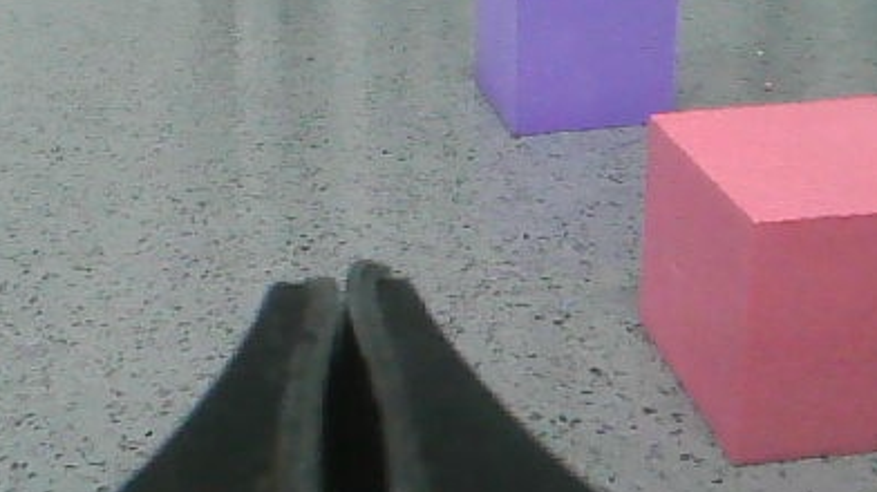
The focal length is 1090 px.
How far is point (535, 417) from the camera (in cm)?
25.6
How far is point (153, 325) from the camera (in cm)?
30.1
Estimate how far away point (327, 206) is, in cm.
36.2
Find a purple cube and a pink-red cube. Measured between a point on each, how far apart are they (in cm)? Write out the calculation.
Purple cube: at (576, 14), depth ≈ 39.5 cm
Pink-red cube: at (840, 258), depth ≈ 22.2 cm
Offset in the image plane ≈ 6.4 cm
Depth offset = 39.5 - 22.2 = 17.3 cm
Straight-line distance = √(offset in the image plane² + depth offset²) = √(6.4² + 17.3²) = 18.4 cm
